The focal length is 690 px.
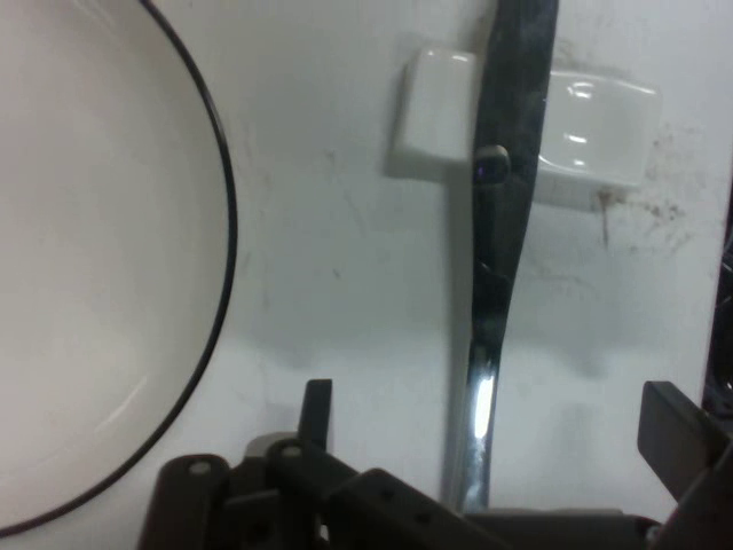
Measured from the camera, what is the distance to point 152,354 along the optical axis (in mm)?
229

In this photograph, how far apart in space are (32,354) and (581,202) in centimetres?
18.6

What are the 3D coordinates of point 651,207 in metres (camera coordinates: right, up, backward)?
(0.093, 0.022, -0.228)

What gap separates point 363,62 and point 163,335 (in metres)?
0.11

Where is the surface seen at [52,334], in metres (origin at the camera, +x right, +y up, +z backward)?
(-0.103, -0.020, -0.229)

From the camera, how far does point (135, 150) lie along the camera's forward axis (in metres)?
0.23

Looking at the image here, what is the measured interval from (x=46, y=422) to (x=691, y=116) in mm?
232

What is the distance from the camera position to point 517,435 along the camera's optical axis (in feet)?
0.77

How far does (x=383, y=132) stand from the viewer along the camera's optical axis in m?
0.23

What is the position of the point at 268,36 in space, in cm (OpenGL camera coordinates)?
(-3.2, 7.7, -22.5)

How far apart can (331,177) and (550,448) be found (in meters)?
0.12

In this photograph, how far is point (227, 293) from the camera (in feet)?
0.74

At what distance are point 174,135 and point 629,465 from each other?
18.6 cm

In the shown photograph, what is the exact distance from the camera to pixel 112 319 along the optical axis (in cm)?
22.9

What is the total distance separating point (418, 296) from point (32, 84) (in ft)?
0.47

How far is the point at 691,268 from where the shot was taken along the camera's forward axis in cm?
23.0

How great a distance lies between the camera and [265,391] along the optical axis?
233 mm

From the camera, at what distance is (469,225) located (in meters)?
0.23
